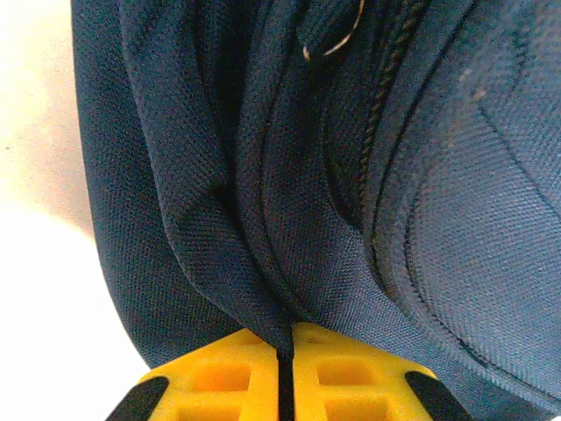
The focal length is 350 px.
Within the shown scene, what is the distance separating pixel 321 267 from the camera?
87 mm

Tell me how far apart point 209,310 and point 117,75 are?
0.210 feet

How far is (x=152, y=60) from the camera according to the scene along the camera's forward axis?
6.9 centimetres

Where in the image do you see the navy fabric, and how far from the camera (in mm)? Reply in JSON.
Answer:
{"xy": [264, 290], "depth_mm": 84}

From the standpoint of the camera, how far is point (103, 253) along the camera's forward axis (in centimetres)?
8.8

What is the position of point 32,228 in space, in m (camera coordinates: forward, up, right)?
(0.096, -0.006, -0.070)

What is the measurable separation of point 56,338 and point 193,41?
0.100 metres

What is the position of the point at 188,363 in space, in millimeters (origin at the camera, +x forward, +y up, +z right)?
(69, -31, -19)

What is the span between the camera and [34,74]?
3.32 inches

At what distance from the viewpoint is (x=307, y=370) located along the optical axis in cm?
6.6

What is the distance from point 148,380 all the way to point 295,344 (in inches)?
1.20

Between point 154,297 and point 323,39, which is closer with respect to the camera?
point 323,39

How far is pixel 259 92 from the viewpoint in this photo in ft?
0.240

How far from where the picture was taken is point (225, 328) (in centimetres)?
9.9

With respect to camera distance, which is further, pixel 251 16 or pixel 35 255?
pixel 35 255

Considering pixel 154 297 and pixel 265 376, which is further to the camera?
pixel 154 297

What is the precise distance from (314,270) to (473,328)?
37mm

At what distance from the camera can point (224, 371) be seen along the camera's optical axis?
0.235ft
